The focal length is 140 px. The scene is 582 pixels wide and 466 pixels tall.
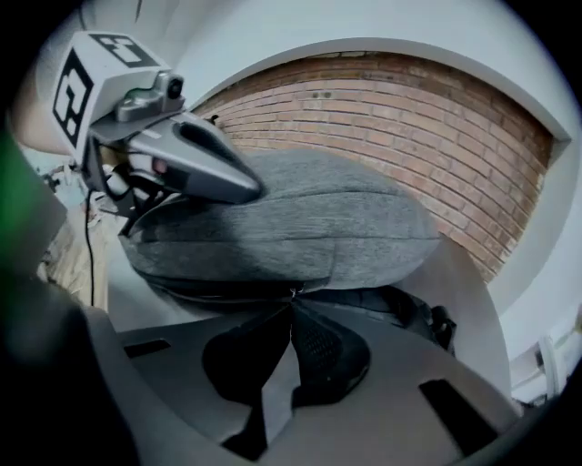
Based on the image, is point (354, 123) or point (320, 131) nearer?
point (354, 123)

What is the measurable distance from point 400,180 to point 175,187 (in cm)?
66.7

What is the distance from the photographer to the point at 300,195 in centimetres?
11.0

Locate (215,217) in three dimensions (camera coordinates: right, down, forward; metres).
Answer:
(-0.063, -0.014, 0.103)

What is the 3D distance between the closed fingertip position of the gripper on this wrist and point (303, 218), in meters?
0.07

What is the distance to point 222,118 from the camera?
101.7cm

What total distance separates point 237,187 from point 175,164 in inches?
1.70

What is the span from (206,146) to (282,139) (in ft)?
2.60

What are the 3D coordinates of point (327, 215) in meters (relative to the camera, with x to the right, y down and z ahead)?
(0.029, -0.016, 0.109)

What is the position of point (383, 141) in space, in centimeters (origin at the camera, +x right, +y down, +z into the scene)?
(36.9, -37.8, 43.4)

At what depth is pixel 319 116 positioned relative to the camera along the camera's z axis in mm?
547

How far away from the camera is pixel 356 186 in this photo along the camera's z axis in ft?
0.37

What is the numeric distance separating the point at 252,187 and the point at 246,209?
1.8 centimetres

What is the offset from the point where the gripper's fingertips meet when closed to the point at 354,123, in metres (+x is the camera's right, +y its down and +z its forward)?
(0.275, -0.537, 0.364)

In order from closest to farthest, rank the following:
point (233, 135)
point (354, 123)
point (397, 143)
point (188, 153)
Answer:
1. point (188, 153)
2. point (397, 143)
3. point (354, 123)
4. point (233, 135)

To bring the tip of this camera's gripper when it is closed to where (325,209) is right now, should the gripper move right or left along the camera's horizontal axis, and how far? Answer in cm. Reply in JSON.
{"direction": "right", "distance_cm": 3.4}

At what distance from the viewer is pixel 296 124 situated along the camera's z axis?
25.00 inches

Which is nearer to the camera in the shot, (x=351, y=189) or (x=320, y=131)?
(x=351, y=189)

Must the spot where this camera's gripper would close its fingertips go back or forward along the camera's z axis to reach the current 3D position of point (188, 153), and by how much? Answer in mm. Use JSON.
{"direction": "back", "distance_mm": 38}

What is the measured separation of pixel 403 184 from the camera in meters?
0.45

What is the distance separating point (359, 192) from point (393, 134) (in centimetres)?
57.1

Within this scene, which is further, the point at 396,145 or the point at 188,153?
the point at 396,145

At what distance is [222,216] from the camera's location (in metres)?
0.10

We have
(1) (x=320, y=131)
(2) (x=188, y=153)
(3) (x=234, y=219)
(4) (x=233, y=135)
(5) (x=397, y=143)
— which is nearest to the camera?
(2) (x=188, y=153)

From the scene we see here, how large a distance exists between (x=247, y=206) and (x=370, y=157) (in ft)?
2.02

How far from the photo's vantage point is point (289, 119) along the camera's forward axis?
0.65 meters

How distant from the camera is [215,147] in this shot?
0.11 m
